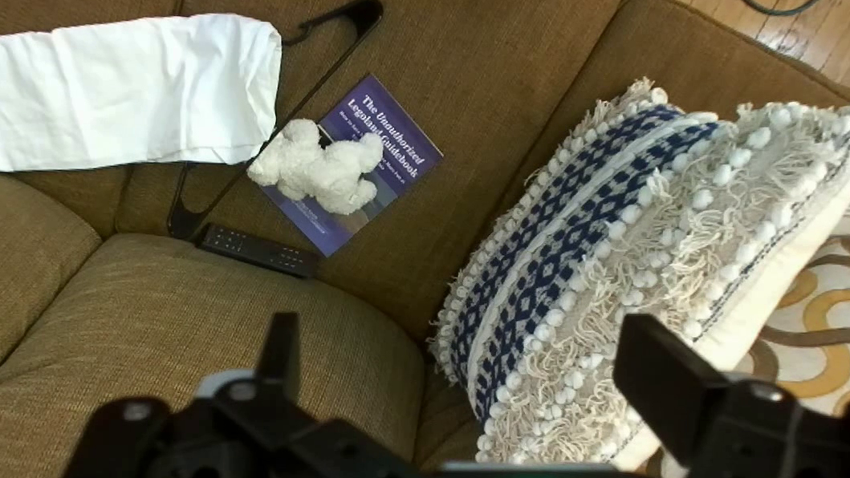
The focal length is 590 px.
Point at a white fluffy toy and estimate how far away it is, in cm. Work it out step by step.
Pixel: (329, 172)
Endpoints: (260, 154), (364, 176)
Span in pixels = √((364 − 260)² + (176 − 154)²) = 106 px
Real span ≈ 14.9 cm
Distance from the camera = focal length × real span / span in pixels = 590 × 14.9 / 106 = 82.9 cm
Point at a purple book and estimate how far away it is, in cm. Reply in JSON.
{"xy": [400, 135], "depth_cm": 83.0}
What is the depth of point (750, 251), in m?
0.46
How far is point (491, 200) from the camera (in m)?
0.87
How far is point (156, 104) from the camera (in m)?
0.87
